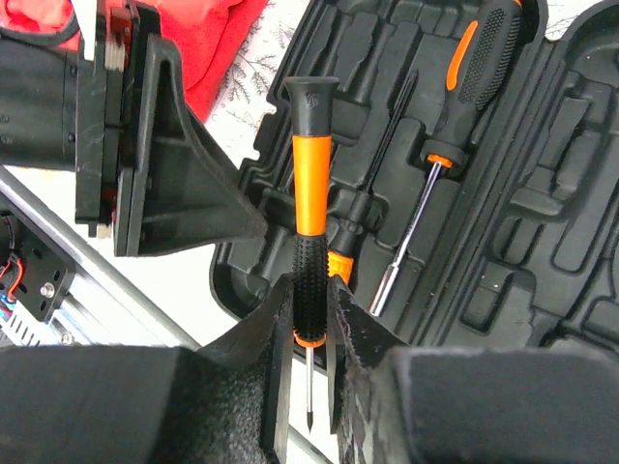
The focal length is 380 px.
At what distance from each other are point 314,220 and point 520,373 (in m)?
0.090

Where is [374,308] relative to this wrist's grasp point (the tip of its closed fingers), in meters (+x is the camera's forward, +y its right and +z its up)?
(0.081, 0.038, -0.026)

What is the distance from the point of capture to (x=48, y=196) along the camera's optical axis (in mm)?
377

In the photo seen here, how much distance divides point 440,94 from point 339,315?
18.2cm

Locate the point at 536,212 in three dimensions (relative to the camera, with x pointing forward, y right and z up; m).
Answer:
(0.206, 0.123, 0.013)

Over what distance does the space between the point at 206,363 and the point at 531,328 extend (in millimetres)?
213

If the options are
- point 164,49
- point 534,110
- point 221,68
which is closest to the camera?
point 164,49

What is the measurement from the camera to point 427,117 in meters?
0.229

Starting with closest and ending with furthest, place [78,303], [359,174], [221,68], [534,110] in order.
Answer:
1. [534,110]
2. [359,174]
3. [221,68]
4. [78,303]

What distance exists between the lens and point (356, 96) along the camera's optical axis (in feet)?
0.792

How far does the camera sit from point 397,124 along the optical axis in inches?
9.15

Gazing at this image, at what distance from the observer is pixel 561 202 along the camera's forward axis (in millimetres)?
202

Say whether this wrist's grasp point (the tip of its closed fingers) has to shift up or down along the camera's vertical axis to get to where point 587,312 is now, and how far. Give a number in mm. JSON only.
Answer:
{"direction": "down", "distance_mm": 23}

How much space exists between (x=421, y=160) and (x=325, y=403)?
0.584 feet

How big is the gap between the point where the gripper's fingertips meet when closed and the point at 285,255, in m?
0.110

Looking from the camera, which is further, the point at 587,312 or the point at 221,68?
the point at 221,68

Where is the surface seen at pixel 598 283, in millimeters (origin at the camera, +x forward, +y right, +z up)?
(203, 155, -26)

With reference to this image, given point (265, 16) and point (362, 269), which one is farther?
point (265, 16)

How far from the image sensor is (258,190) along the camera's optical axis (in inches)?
10.60

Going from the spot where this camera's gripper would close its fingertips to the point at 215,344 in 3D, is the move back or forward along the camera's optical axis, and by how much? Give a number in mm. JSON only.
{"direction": "back", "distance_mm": 68}

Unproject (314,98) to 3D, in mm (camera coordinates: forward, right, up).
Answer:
(104, 1, 38)

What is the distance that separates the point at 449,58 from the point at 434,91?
0.022 m

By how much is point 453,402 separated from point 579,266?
0.222 metres

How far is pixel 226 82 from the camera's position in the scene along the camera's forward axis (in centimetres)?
30.6

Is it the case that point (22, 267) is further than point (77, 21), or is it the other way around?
point (22, 267)

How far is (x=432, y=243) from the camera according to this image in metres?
0.222

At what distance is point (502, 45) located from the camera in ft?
0.670
